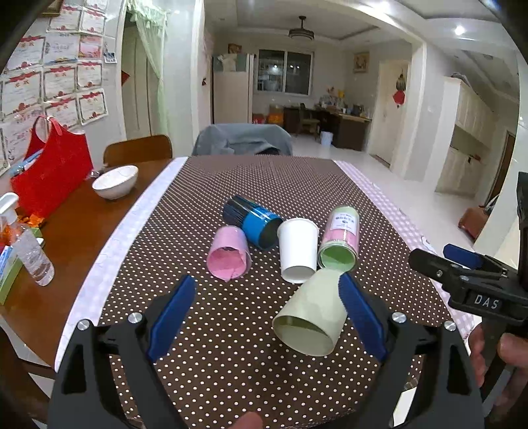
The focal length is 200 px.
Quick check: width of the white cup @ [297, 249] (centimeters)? Probably around 5.9 cm.
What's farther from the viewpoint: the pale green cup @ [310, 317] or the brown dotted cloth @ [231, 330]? The brown dotted cloth is the more distant one.
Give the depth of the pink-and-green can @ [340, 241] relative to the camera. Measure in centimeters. It's roughly 29.9 cm from the lens.
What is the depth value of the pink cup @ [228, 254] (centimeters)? Looks like 30.4 cm.
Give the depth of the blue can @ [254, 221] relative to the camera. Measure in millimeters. Looks like 341 mm.
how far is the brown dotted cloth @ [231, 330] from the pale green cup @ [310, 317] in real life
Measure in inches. My estimate is 4.3 in.
